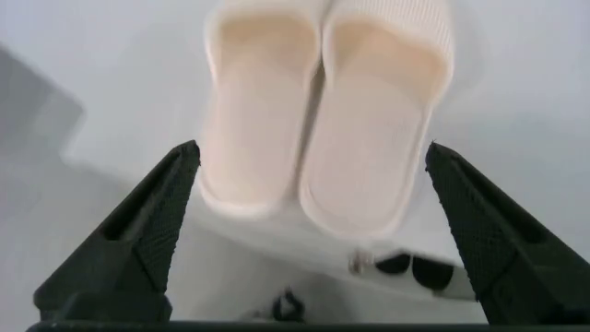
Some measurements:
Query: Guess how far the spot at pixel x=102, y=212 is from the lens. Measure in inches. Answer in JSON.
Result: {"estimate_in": 30}
